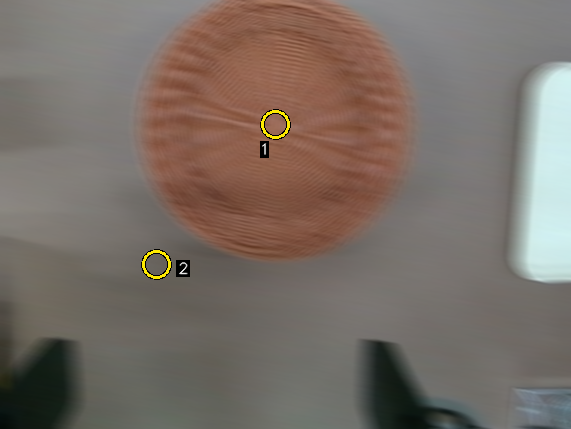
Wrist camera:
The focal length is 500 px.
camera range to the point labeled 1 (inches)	22
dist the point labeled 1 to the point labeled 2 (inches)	9
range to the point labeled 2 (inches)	25
